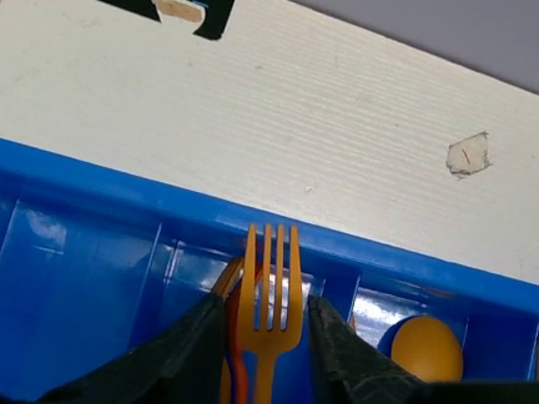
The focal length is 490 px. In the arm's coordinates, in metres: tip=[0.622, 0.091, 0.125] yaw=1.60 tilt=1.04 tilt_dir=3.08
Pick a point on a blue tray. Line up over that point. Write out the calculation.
Blue tray: pixel (40, 262)
Where the gripper would land: (242, 313)
Gap right in the image ≈ -0.100 m
Gap up in the image ≈ 0.024 m
Image right, in the arm's axes = (cos(yaw), sin(yaw)) = (cos(1.60), sin(1.60)) = (-0.029, 1.000)
Image up, in the arm's axes = (-sin(yaw), cos(yaw)) = (-1.000, -0.029)
Move = gap right × image right + gap up × image up = -0.100 × (-0.029, 1.000) + 0.024 × (-1.000, -0.029) = (-0.021, -0.101) m
New position = tip + move = (0.622, 0.091) + (-0.021, -0.101) = (0.601, -0.010) m
Length of the move = √((-0.021)² + (-0.101)²) = 0.103 m
Lined up already (within 0.02 m)? 0.103 ≥ 0.02, so no
